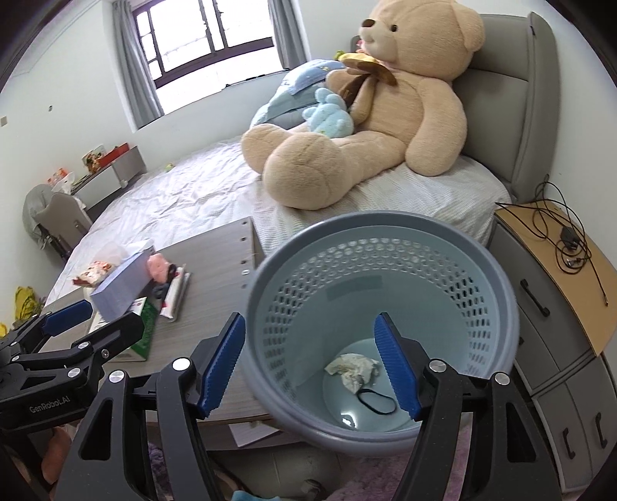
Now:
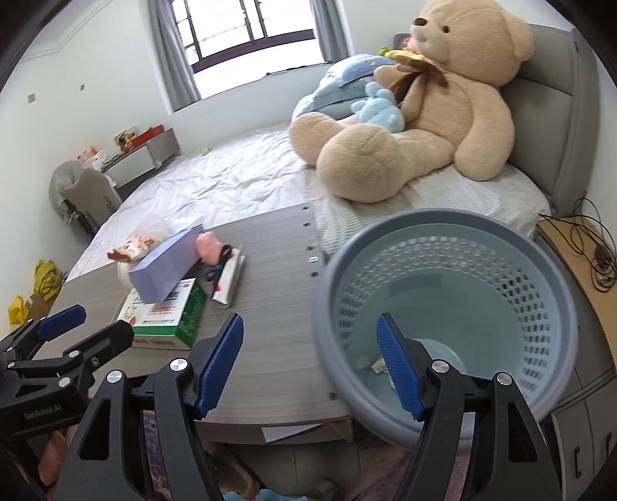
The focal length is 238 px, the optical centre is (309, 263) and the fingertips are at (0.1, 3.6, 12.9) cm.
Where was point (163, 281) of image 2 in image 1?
[119, 302]
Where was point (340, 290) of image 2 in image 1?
[265, 299]
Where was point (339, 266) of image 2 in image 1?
[262, 277]
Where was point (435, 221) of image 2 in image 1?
[365, 224]
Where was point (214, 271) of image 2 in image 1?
[162, 289]
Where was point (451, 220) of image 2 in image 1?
[382, 222]
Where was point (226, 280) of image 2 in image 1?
[171, 297]
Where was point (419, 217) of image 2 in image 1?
[348, 221]
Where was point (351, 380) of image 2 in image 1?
[272, 387]
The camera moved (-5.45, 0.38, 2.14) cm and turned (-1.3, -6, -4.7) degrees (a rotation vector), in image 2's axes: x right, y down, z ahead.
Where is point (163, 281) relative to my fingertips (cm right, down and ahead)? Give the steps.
In image 1: (119, 302)
Lens distortion: too large to triangulate
Depth by eye ≈ 22.1 cm
Right of the camera ≈ -15.8 cm
Down from the camera ≈ 1.9 cm
From the fingertips = (right, down, depth) - fingertips = (-15.8, 1.9, 22.1) - (0.1, 3.6, 12.9) = (-15.9, -1.7, 9.2) cm
Would the fingertips close on that exact spot? no
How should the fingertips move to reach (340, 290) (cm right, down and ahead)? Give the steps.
In image 1: (265, 299)
Lens distortion: small
With the camera's turn undone = (265, 299) rotated by (1.3, 6, 4.7) degrees = (288, 290)
Parallax in x = 288 - 340 = -52 px
Pixels from centre = 288 - 309 = -21 px
Depth = (focal length * move right - pixels from centre * move ahead) / parallax = (238 * (-5.45) - (-21) * 2.14) / (-52) = (-1297.1 - (-44.94)) / (-52) = -1252.16 / (-52) = 24.1 cm
Right of the camera = (x - centre x) * depth / focal length = (340 - 309) * 24.1 / 238 = 3.1 cm
Down from the camera = (y - centre y) * depth / focal length = (290 - 263) * 24.1 / 238 = 2.7 cm
From the fingertips = (right, down, depth) - fingertips = (3.1, 2.7, 24.1) - (0.1, 3.6, 12.9) = (3.0, -0.9, 11.2) cm
Would the fingertips close on that exact spot? no
